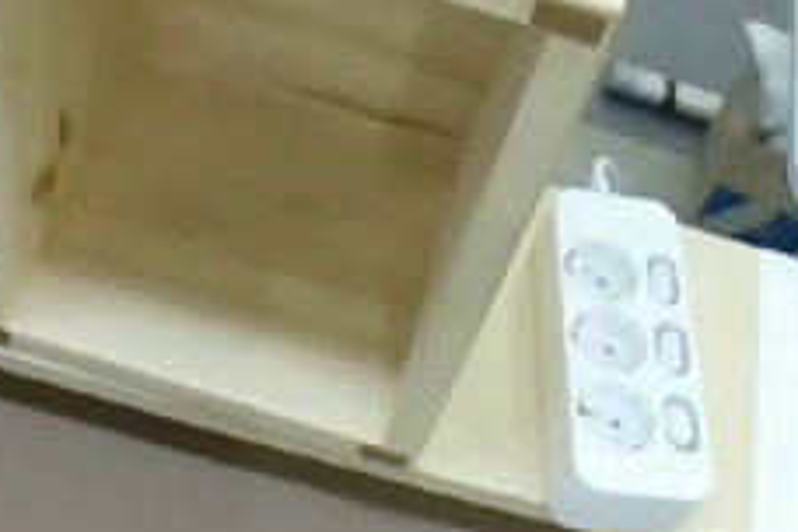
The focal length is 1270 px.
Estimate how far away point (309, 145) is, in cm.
64.0
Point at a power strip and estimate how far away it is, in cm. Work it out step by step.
Location: (628, 344)
Opposite edges: (544, 360), (698, 360)
Apparent span = 698 - 544 = 154 px
Physical span ≈ 7.5 cm
Depth = focal length · physical span / apparent span = 1270 · 7.5 / 154 = 61.9 cm
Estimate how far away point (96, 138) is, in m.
0.601
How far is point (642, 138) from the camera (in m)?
2.232
